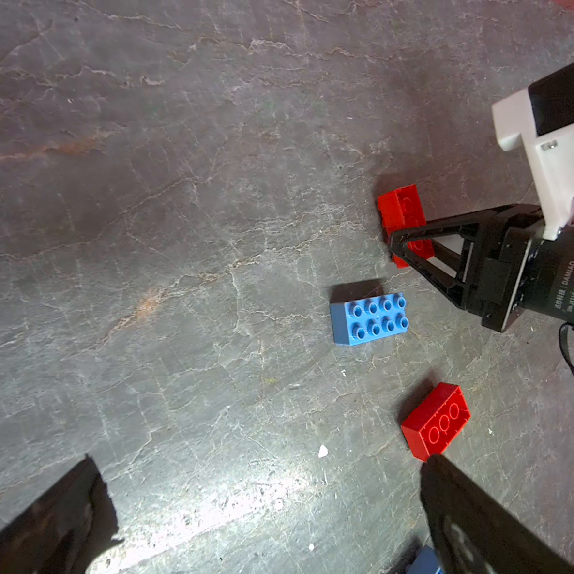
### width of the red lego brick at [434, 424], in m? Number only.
0.041

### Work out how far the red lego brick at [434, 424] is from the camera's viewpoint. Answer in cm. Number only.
28.3

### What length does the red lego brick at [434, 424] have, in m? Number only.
0.069

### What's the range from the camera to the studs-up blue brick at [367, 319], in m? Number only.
0.260

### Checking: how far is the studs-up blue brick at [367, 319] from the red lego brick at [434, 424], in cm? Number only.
11.2

